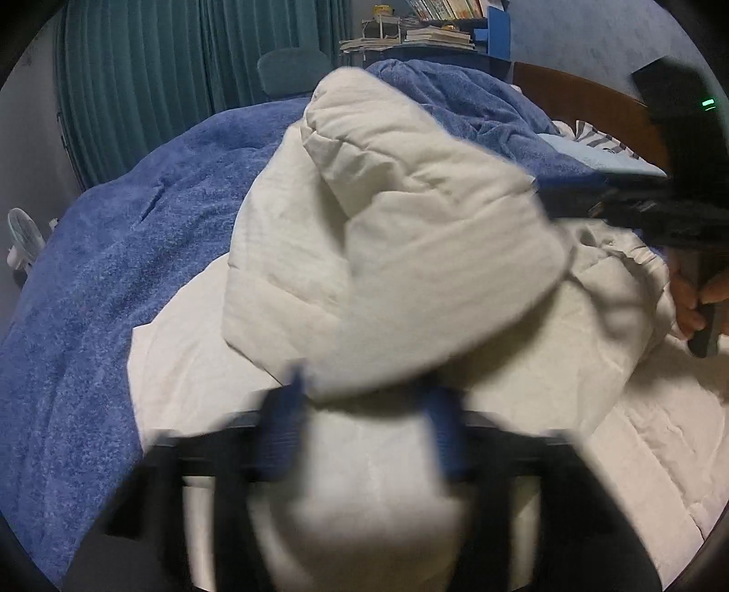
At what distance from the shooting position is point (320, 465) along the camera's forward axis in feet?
0.342

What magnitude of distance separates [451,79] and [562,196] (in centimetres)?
69.2

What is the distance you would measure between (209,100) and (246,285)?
77.82 inches

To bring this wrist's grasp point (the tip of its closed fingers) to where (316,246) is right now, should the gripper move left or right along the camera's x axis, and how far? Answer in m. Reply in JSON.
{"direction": "left", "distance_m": 0.025}

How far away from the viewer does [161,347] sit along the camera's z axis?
0.560 ft

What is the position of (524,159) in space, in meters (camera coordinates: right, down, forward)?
(0.331, -0.283, 0.450)

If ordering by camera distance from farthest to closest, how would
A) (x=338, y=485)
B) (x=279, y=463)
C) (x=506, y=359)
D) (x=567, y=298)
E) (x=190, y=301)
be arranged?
(x=190, y=301)
(x=567, y=298)
(x=506, y=359)
(x=338, y=485)
(x=279, y=463)

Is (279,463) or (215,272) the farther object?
(215,272)

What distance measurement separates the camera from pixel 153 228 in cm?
27.8

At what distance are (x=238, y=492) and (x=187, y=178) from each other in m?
0.563

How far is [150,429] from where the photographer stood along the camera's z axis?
0.387 ft

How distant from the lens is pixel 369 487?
99 mm

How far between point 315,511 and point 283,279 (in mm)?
118

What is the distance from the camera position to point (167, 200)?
0.396 m

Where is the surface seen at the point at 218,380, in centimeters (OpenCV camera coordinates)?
(-8.9, 5.0, 15.1)

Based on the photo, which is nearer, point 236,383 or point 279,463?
point 279,463

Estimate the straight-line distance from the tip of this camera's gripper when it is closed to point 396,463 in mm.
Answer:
47

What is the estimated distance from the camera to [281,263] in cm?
15.3

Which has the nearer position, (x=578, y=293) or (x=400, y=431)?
(x=400, y=431)

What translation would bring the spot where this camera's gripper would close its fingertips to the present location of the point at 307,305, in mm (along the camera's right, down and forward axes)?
(-27, -31, 9)

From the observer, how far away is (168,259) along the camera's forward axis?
25.8 centimetres

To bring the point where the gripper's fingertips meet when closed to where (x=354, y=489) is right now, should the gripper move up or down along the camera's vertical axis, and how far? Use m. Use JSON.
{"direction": "down", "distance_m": 0.046}

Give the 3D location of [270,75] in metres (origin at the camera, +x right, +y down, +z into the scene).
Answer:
(-0.373, -0.909, 0.827)

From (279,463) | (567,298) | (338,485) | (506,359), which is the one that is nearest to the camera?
(279,463)

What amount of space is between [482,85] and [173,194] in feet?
2.572

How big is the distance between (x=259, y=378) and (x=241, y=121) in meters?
0.610

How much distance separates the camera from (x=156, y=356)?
6.53 inches
